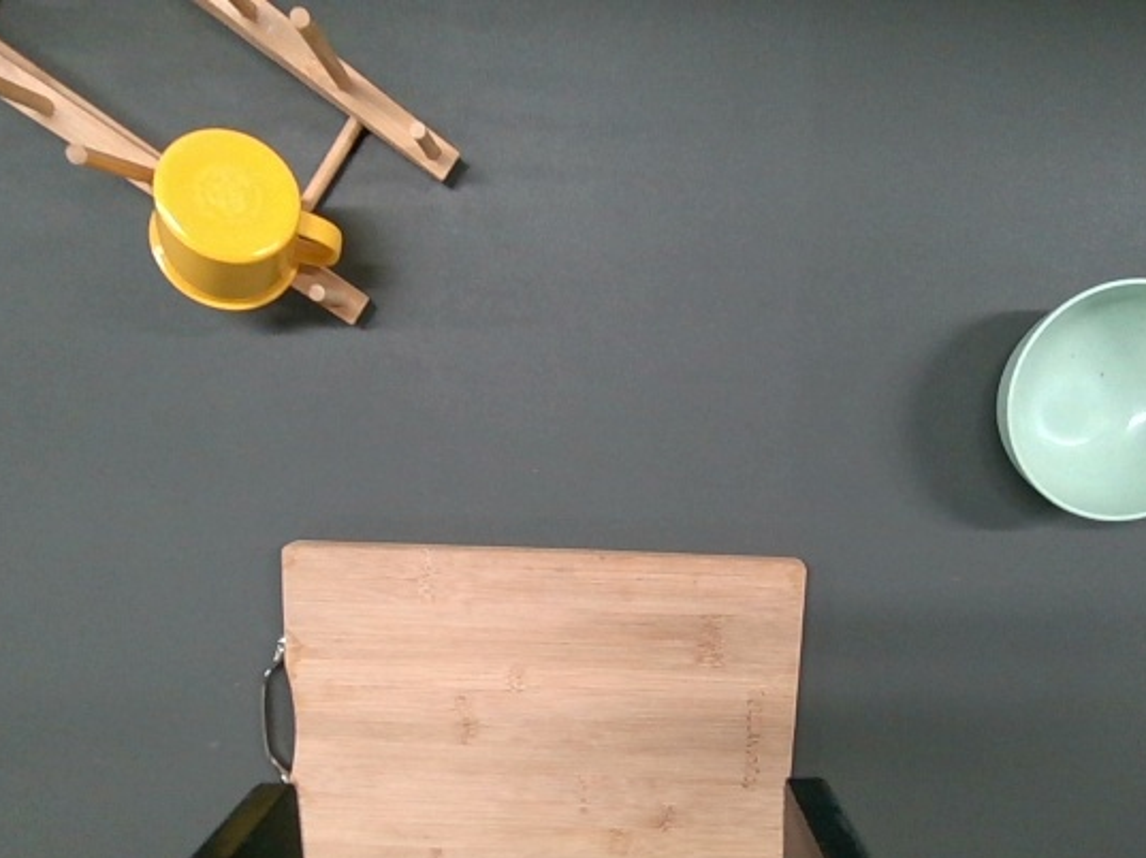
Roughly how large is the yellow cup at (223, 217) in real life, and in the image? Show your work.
Actual size ~ 9.1 cm
Endpoints: (168, 148), (284, 293)
Size in the image = sqrt((284 - 168)**2 + (293 - 148)**2) = 186 px
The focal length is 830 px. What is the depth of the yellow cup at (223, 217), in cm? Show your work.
Depth = focal length * actual size / size in the image = 830 * 9.1 / 186 = 40.6 cm
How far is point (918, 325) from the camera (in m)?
0.50
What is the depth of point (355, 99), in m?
0.46
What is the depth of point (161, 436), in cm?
52.1
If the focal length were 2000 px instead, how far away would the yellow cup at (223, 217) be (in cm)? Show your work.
Depth = focal length * actual size / size in the image = 2000 * 9.1 / 186 = 97.8 cm
